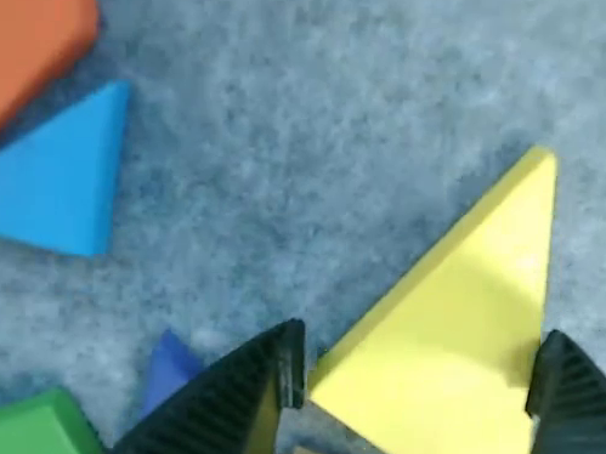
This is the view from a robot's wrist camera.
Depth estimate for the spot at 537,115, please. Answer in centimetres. 10.3 centimetres
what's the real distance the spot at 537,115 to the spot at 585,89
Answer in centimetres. 1.0 centimetres
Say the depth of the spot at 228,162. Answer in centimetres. 11.0 centimetres
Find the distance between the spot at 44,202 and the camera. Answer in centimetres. 10.5 centimetres
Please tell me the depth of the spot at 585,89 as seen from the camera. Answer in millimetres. 101 millimetres
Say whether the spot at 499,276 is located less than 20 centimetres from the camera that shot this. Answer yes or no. yes
